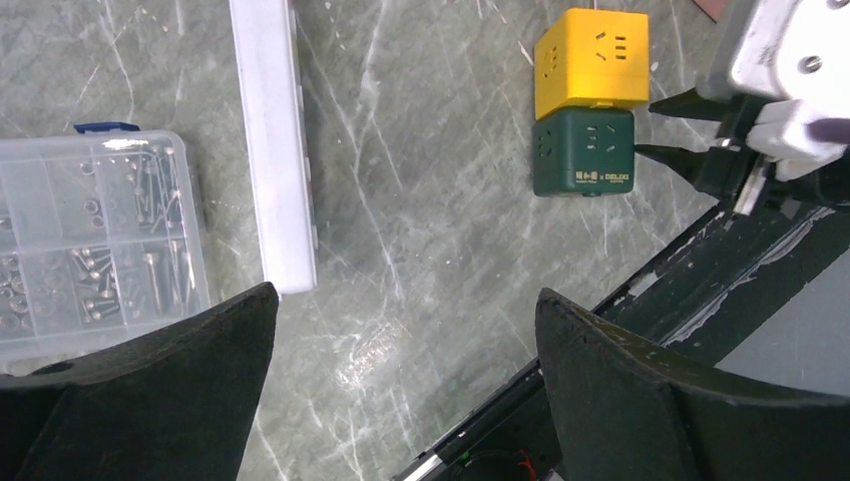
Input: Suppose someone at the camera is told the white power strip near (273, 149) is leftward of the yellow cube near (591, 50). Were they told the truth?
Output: yes
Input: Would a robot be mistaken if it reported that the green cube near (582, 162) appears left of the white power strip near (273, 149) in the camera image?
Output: yes
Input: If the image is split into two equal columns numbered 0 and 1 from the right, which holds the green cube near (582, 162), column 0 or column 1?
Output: column 0
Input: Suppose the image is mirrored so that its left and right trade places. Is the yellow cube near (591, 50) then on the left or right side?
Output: left
